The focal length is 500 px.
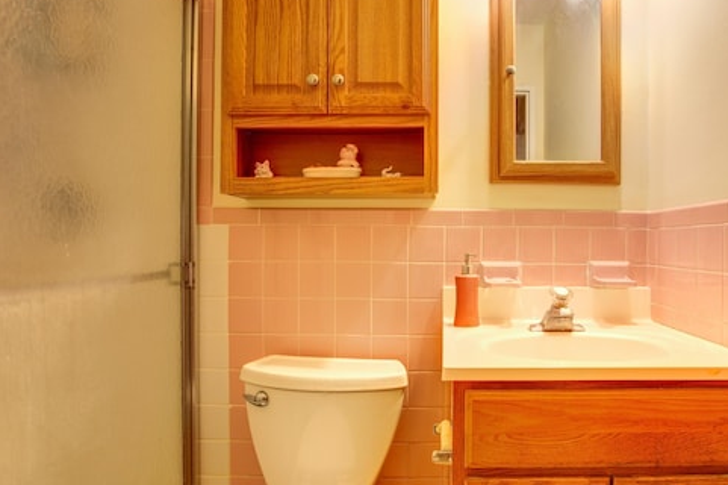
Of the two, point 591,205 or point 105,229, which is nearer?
point 105,229

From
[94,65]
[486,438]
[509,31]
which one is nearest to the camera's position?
[486,438]

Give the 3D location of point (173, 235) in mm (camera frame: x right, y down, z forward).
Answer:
(-531, -18, 1476)

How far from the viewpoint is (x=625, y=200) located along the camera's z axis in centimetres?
144

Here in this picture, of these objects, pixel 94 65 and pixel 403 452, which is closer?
pixel 94 65

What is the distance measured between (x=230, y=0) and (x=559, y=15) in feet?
3.00

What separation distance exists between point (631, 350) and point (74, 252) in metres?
1.28

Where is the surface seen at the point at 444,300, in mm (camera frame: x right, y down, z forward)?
(237, 171, 1455)

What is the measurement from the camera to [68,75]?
105 centimetres

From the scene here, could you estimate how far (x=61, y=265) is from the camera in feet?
3.39

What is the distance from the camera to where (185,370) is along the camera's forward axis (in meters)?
1.52

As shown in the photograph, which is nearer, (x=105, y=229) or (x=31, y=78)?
(x=31, y=78)

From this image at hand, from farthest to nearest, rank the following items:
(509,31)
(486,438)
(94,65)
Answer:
(509,31), (94,65), (486,438)

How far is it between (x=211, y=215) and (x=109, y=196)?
0.40 m

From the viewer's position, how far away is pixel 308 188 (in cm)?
139

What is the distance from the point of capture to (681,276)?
4.03 feet

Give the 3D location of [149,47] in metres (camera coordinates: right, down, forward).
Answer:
(-0.54, -0.49, 1.35)

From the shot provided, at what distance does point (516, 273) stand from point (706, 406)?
630 millimetres

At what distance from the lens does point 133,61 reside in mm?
1290

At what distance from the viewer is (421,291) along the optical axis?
1497 millimetres

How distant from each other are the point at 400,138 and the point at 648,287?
2.81 ft

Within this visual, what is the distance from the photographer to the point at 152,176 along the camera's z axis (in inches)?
53.9

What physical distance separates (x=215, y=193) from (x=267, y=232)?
7.7 inches
